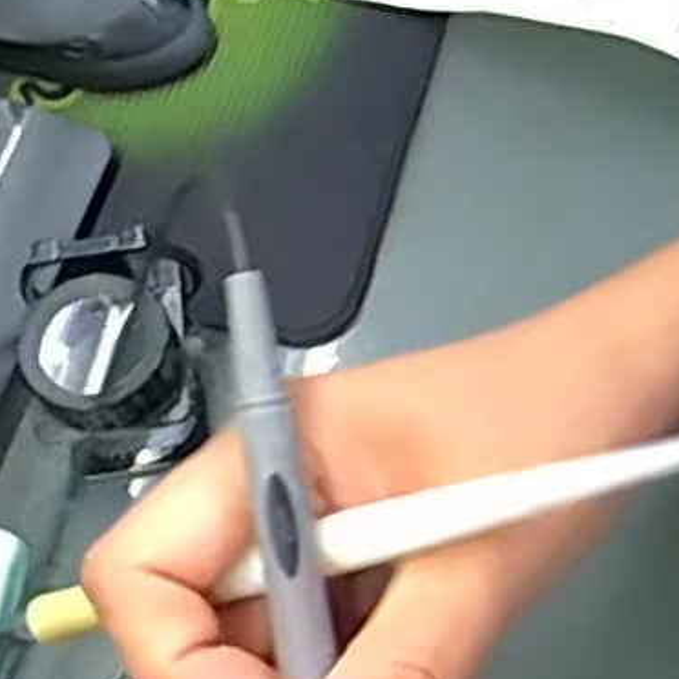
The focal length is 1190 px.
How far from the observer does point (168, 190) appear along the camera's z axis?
40.8 centimetres

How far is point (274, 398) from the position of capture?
21.0 cm

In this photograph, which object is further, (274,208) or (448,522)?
(274,208)

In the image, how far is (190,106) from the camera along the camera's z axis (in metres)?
0.421

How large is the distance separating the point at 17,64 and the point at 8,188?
66 millimetres

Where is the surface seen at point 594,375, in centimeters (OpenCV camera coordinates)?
(5.2, 0.7, 24.1)

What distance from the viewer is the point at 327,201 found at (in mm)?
400

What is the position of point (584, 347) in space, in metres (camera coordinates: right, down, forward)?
(0.051, 0.002, 0.243)

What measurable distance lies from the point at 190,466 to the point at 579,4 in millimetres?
248

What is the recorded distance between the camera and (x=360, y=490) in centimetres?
22.2

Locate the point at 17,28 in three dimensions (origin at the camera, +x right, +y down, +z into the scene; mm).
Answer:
(-108, -106, 411)

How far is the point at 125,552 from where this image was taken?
0.698 feet

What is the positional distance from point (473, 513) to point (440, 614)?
0.018m

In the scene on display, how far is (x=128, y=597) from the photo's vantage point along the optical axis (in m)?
0.210

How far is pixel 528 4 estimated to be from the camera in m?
0.401

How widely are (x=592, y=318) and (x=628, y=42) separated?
0.567 feet

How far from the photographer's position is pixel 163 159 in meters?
0.413
